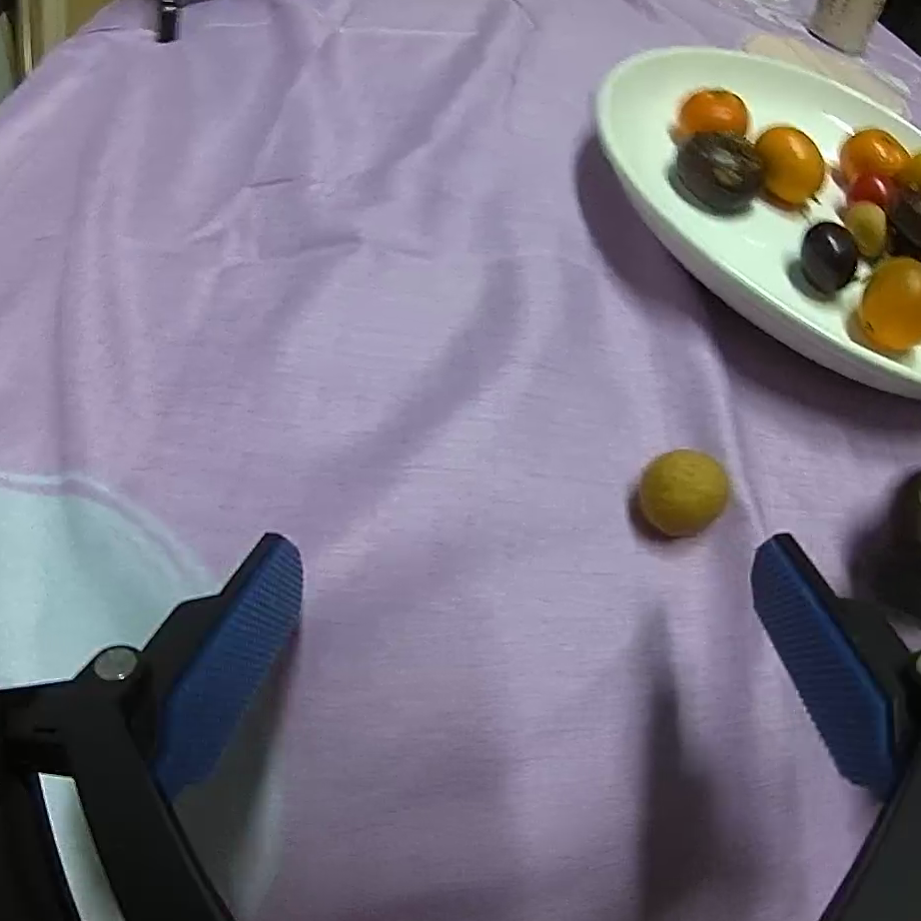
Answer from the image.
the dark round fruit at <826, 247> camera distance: 21.9 cm
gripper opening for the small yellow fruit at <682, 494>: 2.5 cm
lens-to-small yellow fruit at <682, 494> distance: 15.6 cm
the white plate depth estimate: 29.5 cm
